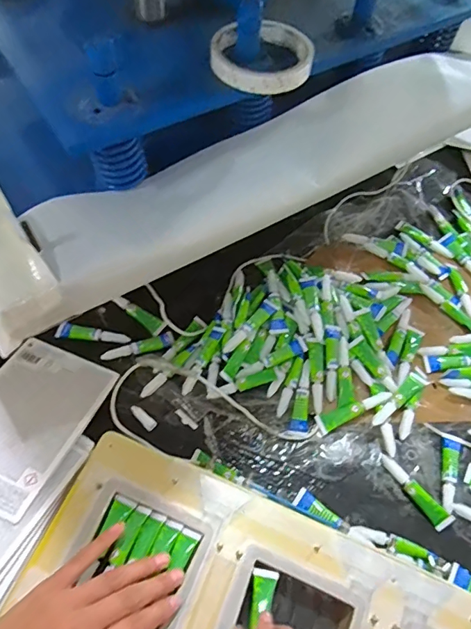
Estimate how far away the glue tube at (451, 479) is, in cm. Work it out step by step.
Endpoints: (453, 440), (446, 509)
True size ≈ 7.0 cm
Size in pixels = √((453 - 446)² + (509 - 440)²) = 69 px
Focal length ≈ 460 px
Depth = focal length × true size / size in pixels = 460 × 7.0 / 69 = 46.7 cm
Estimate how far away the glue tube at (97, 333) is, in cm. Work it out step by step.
Endpoints: (56, 330), (129, 337)
True size ≈ 8.4 cm
Size in pixels = √((129 - 56)² + (337 - 330)²) = 73 px
Depth = focal length × true size / size in pixels = 460 × 8.4 / 73 = 52.9 cm
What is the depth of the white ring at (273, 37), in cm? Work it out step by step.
Endpoints: (209, 57), (314, 57)
True size ≈ 9.4 cm
Size in pixels = 314 - 209 = 105 px
Depth = focal length × true size / size in pixels = 460 × 9.4 / 105 = 41.2 cm
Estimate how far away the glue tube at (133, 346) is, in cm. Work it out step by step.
Endpoints: (101, 360), (174, 338)
True size ≈ 8.4 cm
Size in pixels = √((174 - 101)² + (360 - 338)²) = 76 px
Depth = focal length × true size / size in pixels = 460 × 8.4 / 76 = 50.8 cm
